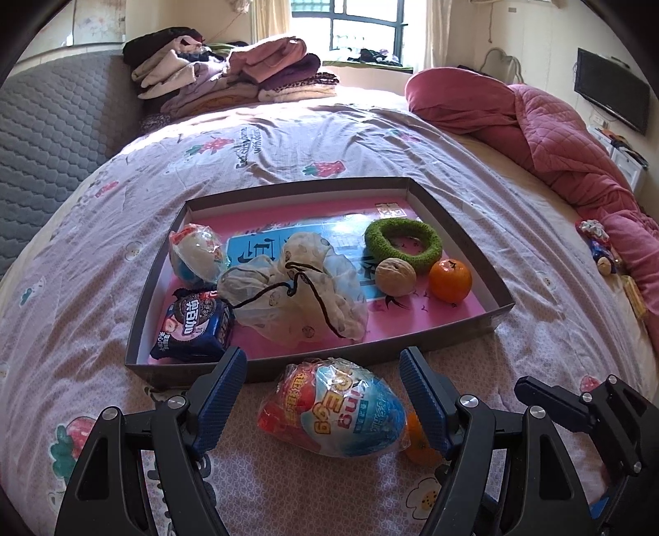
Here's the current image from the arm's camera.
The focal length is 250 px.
What's the camera depth reading for the spot at (172, 323)? Reply in plain English.
It's roughly 158 millimeters from the lens.
So is the spot at (297, 424) further from the camera than 200 millimeters, would you say?
no
How far is the toy egg at (334, 410) from me, looking through this camera? Reply in plain English.
It's roughly 104 millimeters from the lens.
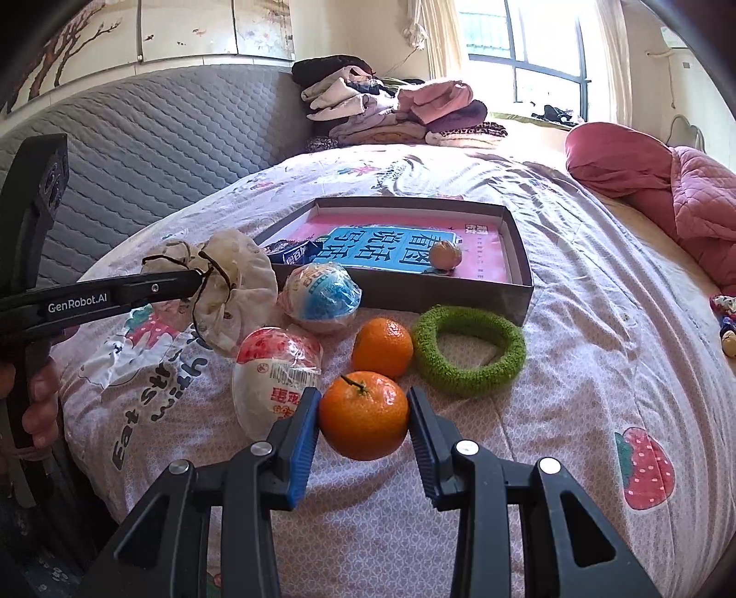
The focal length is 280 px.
What's the camera depth reading for the orange at (363, 414)? Reply in plain English.
It's roughly 99 millimeters from the lens.
So is the spot at (160, 404) further from the camera than 300 millimeters, would you say?
no
How far is the spot at (404, 406) from me, looking through this camera? Reply in plain English.
It's roughly 106 millimeters from the lens.
